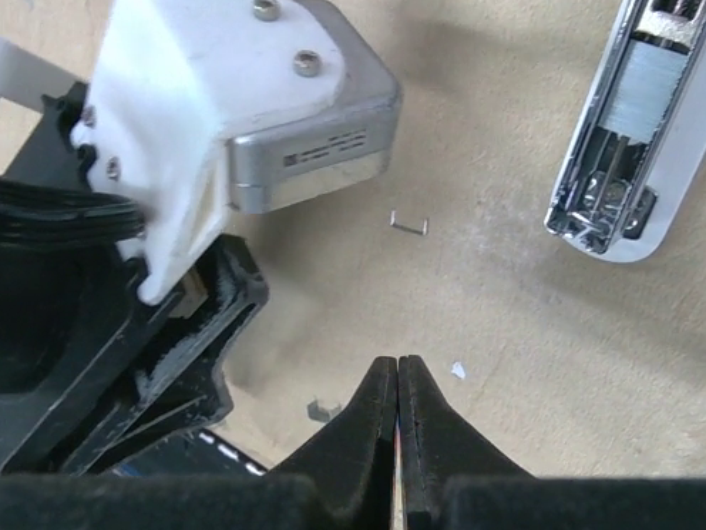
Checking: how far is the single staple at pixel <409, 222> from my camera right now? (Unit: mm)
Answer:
About 197 mm.
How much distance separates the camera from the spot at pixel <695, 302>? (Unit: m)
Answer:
About 0.149 m.
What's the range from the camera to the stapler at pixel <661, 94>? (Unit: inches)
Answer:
About 4.6 in.
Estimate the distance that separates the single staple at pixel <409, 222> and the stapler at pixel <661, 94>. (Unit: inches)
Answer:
About 3.6 in.
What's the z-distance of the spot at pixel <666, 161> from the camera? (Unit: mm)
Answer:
About 134 mm.
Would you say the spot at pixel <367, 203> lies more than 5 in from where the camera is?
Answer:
Yes.
